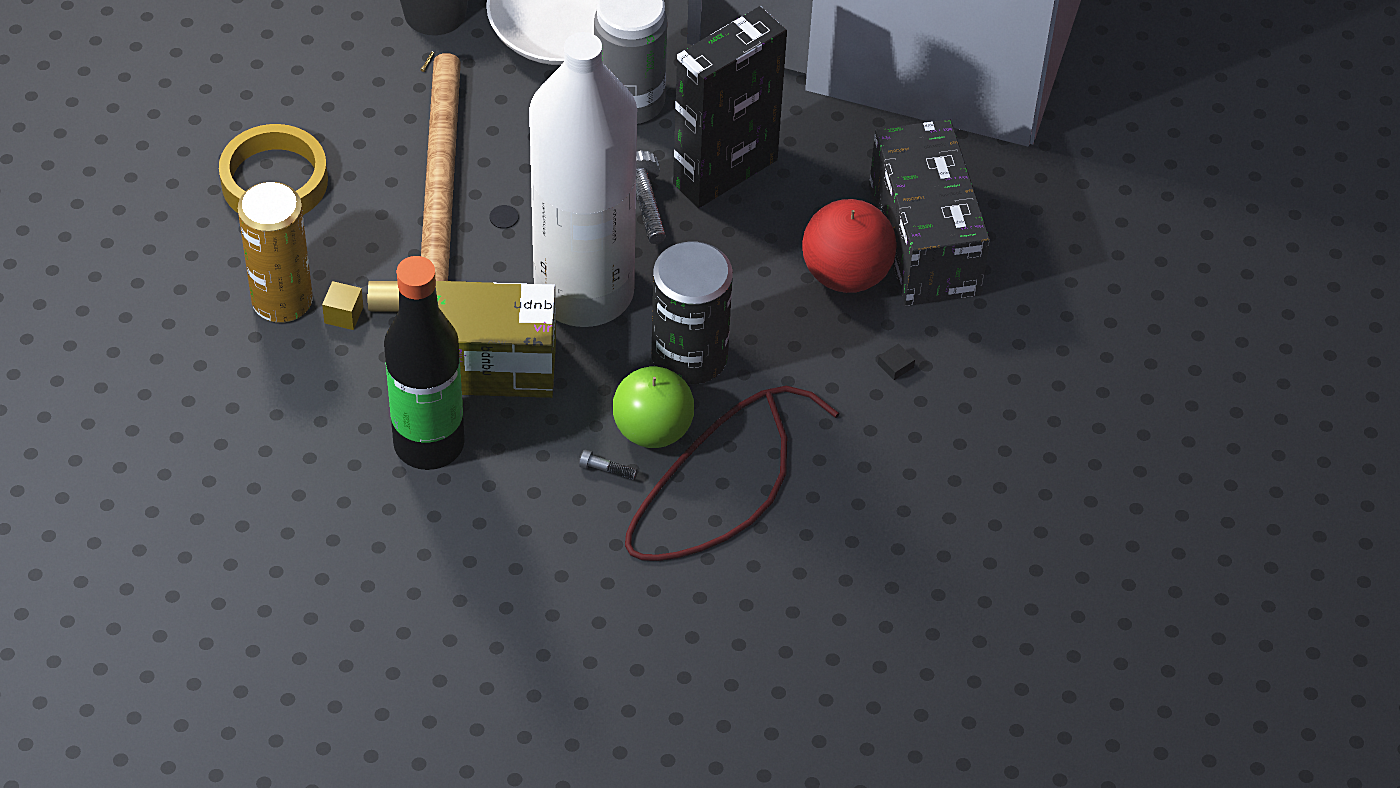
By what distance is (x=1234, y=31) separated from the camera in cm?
288.1

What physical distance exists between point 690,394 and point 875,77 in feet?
1.313

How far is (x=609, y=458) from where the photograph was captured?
2.575 metres

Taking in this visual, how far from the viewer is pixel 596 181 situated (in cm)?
249.9

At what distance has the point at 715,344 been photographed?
258.2cm

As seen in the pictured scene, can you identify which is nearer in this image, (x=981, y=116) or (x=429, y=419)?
(x=429, y=419)

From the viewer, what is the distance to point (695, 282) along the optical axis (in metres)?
2.533

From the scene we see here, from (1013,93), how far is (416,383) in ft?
2.086

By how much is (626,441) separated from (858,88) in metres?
0.437

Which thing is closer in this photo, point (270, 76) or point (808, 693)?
point (808, 693)

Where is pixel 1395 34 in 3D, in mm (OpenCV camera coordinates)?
(656, -339, 2885)

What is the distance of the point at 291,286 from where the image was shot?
260.9cm

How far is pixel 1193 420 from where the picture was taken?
2.615 metres

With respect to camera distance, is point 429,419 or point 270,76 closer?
point 429,419

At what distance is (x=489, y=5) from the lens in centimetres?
282.9

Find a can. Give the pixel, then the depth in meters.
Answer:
(691, 311), 2.533 meters

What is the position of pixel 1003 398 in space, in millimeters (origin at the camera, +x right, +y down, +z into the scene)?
(260, 4, 2623)

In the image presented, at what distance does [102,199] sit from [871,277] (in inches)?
27.11
